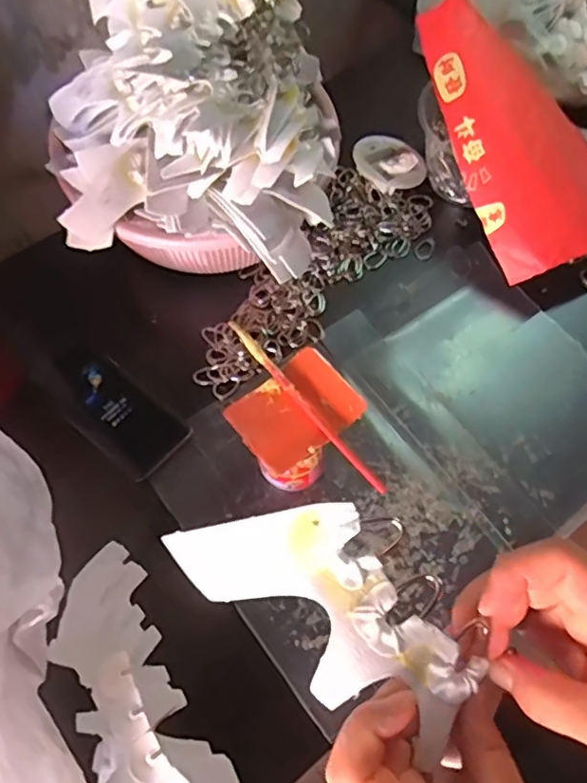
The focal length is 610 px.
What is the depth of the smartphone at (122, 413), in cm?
59.6
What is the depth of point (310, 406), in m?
0.521
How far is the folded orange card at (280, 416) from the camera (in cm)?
52.4
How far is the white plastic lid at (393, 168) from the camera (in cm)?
71.6
